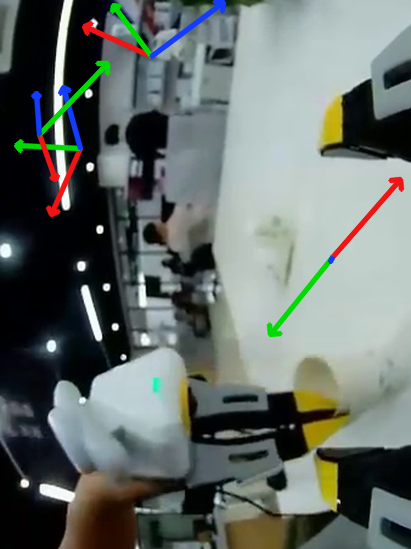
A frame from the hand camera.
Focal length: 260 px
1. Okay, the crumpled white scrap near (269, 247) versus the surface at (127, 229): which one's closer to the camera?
The crumpled white scrap near (269, 247).
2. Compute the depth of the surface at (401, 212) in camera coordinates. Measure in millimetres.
207 millimetres.
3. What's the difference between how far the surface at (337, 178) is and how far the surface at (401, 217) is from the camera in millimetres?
112 millimetres.
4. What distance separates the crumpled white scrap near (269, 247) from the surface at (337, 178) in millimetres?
187 millimetres.
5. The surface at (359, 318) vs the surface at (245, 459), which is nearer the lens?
The surface at (245, 459).
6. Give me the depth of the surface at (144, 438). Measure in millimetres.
100 millimetres.
